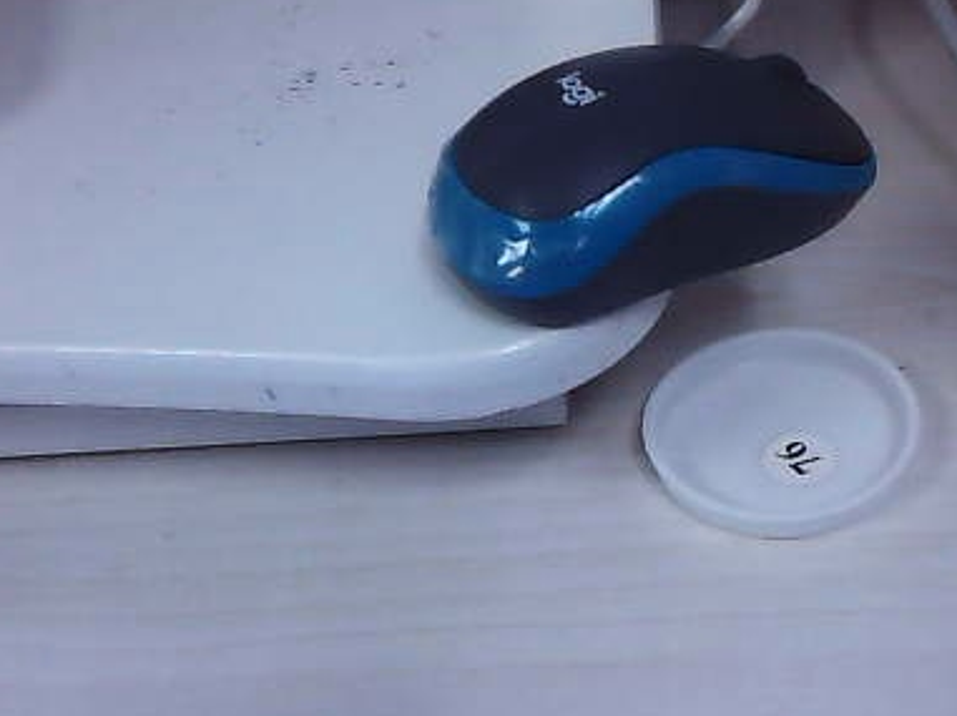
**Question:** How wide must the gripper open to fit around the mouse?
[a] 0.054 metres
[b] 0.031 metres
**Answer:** a

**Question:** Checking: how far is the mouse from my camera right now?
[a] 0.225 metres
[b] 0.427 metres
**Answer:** a

